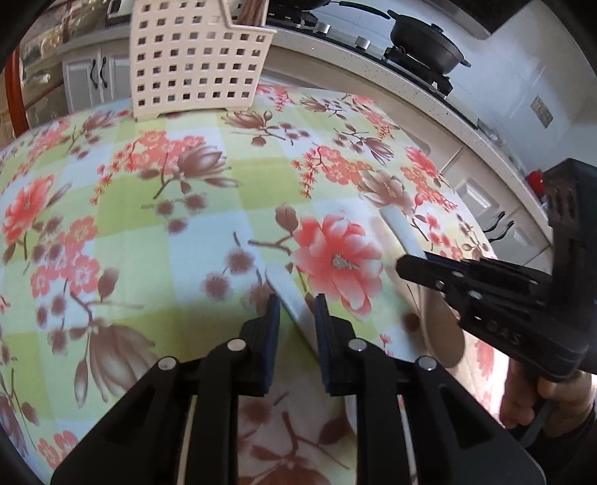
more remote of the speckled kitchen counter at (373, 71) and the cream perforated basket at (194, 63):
The speckled kitchen counter.
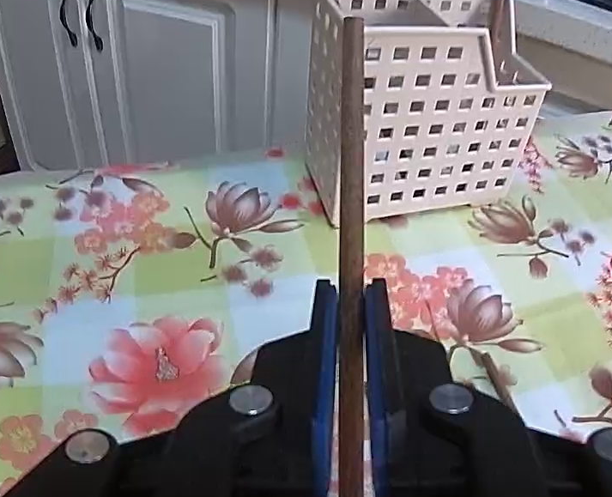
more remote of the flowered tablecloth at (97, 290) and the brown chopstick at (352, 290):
The flowered tablecloth.
